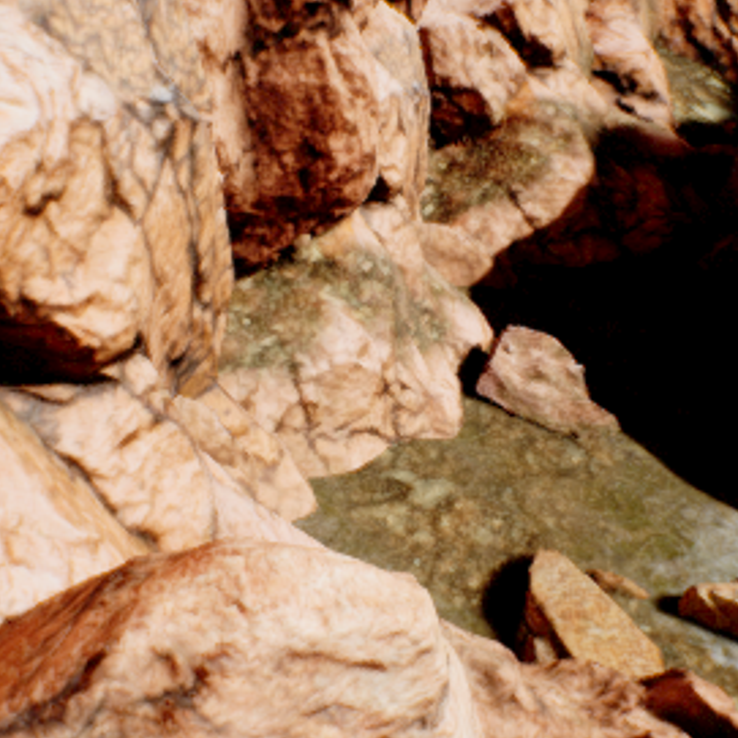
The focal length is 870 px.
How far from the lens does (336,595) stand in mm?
6825

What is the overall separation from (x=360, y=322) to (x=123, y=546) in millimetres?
9293

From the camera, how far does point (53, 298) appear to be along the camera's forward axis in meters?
9.55

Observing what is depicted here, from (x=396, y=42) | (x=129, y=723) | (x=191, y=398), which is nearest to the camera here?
(x=129, y=723)

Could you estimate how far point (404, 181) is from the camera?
2151 cm

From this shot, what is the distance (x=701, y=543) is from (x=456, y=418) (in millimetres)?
5839

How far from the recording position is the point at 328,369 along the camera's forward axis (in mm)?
17899

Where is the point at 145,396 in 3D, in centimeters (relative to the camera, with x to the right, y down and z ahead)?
(-288, 34, 1135)

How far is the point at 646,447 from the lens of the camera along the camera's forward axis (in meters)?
19.8

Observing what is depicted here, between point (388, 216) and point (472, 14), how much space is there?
1297cm

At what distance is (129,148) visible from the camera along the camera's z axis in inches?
414

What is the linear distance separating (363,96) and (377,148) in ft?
5.08

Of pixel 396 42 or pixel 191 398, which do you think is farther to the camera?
pixel 396 42

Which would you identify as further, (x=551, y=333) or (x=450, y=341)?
(x=551, y=333)

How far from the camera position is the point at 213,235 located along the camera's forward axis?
13839 millimetres

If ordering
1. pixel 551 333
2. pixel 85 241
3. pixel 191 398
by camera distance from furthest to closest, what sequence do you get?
1. pixel 551 333
2. pixel 191 398
3. pixel 85 241

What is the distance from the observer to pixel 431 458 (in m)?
18.9

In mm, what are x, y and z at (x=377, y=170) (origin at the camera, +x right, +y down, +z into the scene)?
(200, -4455, 19359)

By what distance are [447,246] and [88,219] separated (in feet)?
54.4

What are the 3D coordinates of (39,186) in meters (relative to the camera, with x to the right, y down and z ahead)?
(-3.39, -1.89, 9.04)

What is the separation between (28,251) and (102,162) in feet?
5.04

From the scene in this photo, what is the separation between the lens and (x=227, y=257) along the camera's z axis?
15131 mm
